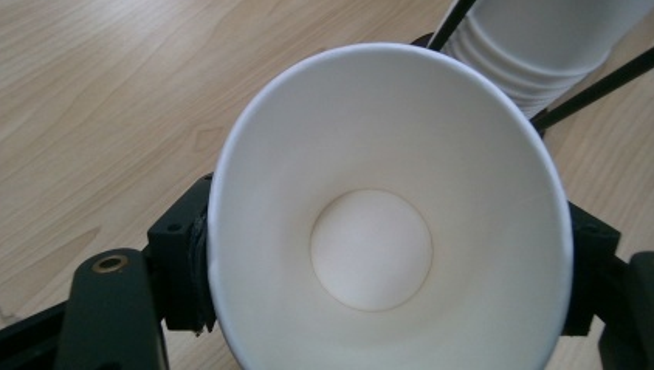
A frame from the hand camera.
depth order the surface at (609, 257) vs the surface at (251, 36) - farther ... The surface at (251, 36).
the surface at (611, 155) camera distance ... 9.2 inches.
nearer to lens (the surface at (589, 89) / the surface at (214, 144)) ... The surface at (589, 89).
the surface at (206, 20) distance from lens ... 9.1 inches.
